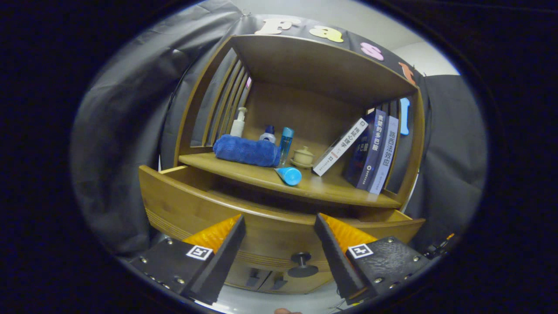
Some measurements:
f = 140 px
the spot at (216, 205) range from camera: 14.2 centimeters
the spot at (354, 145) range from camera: 51.9 centimeters
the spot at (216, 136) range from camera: 38.8 centimeters
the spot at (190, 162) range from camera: 23.9 centimeters
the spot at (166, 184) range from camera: 13.8 centimeters
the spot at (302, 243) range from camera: 14.6 centimeters
